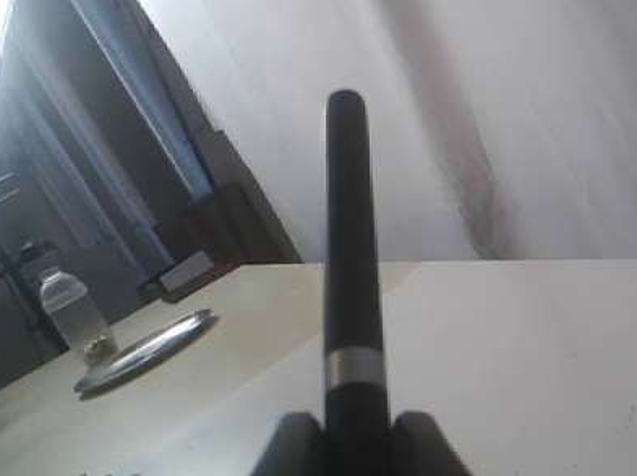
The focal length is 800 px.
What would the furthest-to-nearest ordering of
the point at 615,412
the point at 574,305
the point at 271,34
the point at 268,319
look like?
the point at 271,34 → the point at 268,319 → the point at 574,305 → the point at 615,412

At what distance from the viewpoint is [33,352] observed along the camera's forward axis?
2923 millimetres

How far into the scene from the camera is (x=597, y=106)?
0.69 metres

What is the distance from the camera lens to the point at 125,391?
1203mm

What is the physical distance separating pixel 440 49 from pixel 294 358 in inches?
14.64

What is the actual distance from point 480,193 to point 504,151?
0.11 m

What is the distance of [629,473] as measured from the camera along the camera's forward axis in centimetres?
34.2

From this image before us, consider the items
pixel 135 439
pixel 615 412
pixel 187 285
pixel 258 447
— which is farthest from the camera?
pixel 187 285

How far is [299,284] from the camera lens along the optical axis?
4.123ft

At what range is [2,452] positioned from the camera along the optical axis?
128.5cm

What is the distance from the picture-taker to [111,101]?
3.32 meters

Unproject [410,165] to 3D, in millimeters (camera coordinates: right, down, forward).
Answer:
(129, -101, 1114)

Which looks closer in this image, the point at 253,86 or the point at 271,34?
the point at 271,34

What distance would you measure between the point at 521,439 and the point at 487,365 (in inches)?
4.76

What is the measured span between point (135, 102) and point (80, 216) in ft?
3.35

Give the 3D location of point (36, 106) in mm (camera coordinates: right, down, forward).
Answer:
(-1327, -621, 3847)

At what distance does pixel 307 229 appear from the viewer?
5.944ft

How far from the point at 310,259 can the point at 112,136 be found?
1.81 m

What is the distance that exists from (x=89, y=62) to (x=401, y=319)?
2.84m

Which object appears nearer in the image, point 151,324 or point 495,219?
point 495,219

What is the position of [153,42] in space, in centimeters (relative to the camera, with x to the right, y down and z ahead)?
(-44.2, -52.3, 218.1)

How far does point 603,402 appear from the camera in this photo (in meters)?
0.41

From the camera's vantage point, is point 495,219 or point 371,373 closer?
point 371,373
